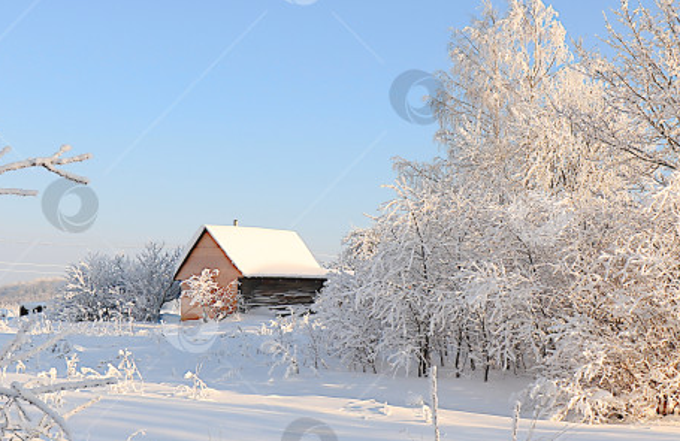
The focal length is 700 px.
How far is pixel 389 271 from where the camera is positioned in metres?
12.4

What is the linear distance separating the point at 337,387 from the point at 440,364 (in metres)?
2.72

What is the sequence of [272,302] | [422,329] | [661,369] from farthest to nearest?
[272,302] > [422,329] > [661,369]

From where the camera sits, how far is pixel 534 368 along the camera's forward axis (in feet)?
36.0

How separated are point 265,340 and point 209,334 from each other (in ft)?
5.56

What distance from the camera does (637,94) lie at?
1125cm

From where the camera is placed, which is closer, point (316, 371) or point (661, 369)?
point (661, 369)

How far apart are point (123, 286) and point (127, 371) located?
22.5m

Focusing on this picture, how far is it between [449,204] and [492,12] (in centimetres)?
872

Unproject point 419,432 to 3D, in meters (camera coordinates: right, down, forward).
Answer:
(0.77, 2.10, 6.97)

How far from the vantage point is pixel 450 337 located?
40.1 feet

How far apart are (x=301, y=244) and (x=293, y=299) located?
4.72 meters

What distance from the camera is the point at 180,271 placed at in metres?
30.9

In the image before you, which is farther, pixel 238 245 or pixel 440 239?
pixel 238 245

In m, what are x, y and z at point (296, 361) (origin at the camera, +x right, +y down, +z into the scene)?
(-0.80, 2.55, 12.64)

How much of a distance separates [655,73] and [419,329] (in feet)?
17.8

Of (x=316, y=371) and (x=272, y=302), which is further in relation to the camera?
(x=272, y=302)

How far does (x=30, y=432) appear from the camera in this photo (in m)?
1.85

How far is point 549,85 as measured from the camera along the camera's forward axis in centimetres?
1721

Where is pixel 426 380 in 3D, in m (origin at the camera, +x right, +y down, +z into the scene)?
(1.39, 2.61, 11.53)

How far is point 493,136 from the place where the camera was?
709 inches

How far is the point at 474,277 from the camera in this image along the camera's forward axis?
34.0 feet

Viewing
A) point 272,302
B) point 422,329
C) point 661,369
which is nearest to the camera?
point 661,369
